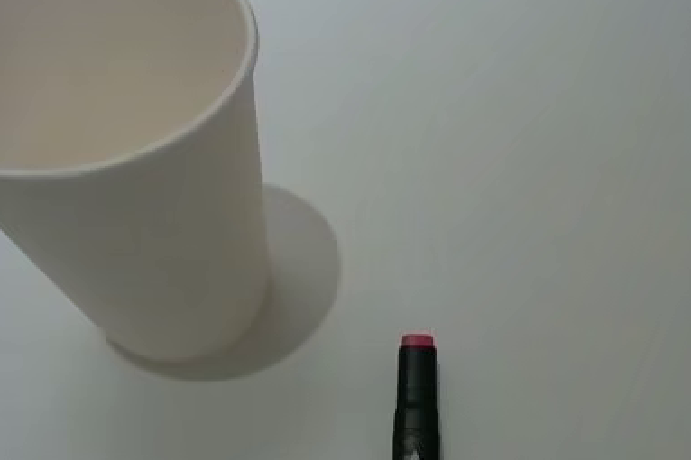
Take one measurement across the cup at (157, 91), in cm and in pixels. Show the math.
Real size ≈ 9.0 cm
Endpoints: (13, 242), (245, 1)
Apparent size = √((245 − 13)² + (242 − 1)²) = 335 px
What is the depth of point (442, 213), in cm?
31.4
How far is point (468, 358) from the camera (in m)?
0.278
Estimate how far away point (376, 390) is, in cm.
26.8
